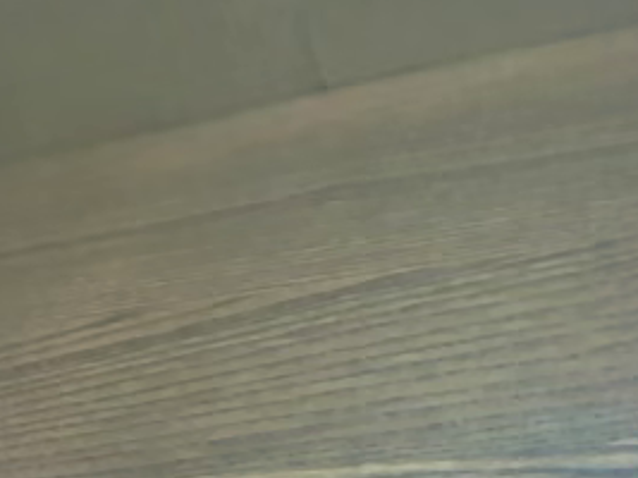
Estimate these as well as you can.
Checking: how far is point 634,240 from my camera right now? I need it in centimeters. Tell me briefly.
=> From the lens, point 634,240 is about 38.5 centimeters away.
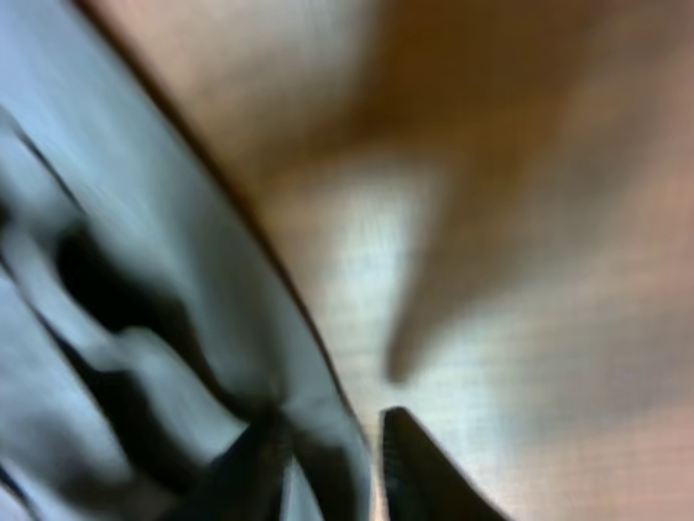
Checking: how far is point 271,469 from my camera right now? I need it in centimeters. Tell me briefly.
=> From the lens, point 271,469 is about 7.6 centimeters away.
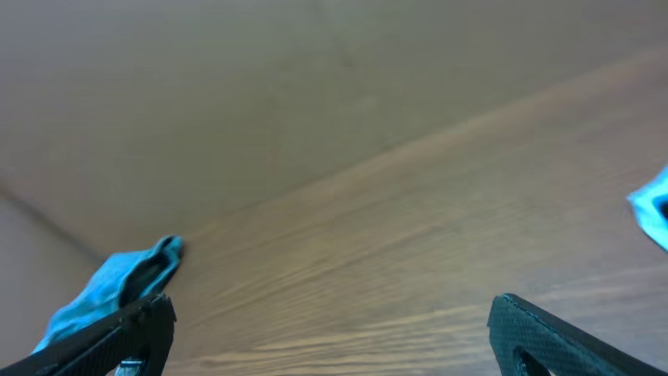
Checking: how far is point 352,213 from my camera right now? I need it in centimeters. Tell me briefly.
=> From the lens, point 352,213 is about 52.4 centimeters away.
